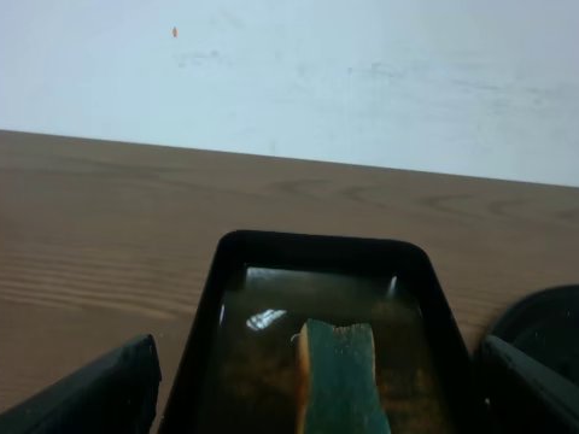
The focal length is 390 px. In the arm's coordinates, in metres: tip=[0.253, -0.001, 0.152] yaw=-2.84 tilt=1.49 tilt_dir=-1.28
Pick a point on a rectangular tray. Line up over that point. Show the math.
Rectangular tray: pixel (287, 277)
Spot straight below the gripper: below the picture
Gap right in the picture ≈ -0.009 m
Gap up in the picture ≈ 0.221 m
Picture right, in the arm's axes = (cos(yaw), sin(yaw)) = (cos(-2.84), sin(-2.84)) = (-0.955, -0.297)
Picture up, in the arm's axes = (-sin(yaw), cos(yaw)) = (0.297, -0.955)
Move = gap right · picture right + gap up · picture up = -0.009 · (-0.955, -0.297) + 0.221 · (0.297, -0.955) = (0.074, -0.208) m
Target = tip + move = (0.253, -0.001) + (0.074, -0.208) = (0.327, -0.209) m
Length of the move = √(0.074² + (-0.208)²) = 0.221 m
Lined up before the move (within 0.02 m)? 0.221 ≥ 0.02, so no
